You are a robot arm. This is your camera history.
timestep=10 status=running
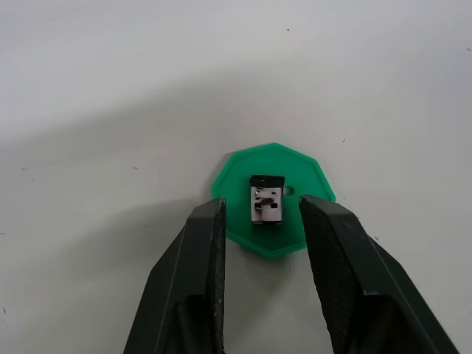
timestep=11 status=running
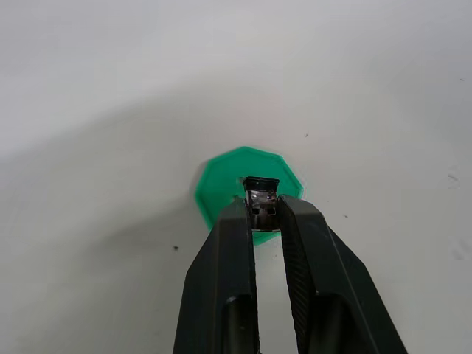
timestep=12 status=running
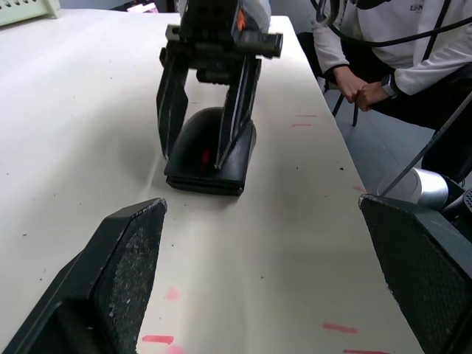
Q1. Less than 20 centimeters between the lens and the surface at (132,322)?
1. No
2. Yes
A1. 2

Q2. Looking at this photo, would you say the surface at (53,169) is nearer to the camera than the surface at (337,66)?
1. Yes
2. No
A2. 1

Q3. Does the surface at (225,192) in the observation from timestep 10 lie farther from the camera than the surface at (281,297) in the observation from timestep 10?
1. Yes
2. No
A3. 1

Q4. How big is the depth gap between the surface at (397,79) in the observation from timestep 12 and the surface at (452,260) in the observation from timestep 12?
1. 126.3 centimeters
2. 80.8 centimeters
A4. 2

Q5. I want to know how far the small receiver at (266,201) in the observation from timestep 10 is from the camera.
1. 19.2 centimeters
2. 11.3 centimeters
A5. 2

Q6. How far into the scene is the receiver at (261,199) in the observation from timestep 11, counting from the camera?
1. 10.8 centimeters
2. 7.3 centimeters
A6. 1

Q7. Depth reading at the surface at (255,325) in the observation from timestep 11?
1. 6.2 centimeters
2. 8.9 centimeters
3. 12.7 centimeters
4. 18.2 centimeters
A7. 1

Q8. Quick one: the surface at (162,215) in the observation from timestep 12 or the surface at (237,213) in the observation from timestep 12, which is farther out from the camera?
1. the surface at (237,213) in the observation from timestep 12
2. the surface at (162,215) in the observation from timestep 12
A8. 1

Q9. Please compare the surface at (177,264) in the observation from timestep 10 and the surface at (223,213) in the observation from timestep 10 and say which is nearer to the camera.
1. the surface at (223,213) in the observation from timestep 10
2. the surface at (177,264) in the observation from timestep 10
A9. 2

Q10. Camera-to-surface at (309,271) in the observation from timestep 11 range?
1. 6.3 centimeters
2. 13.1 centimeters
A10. 1

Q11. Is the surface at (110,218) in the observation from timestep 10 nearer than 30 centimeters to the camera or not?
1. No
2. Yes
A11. 2

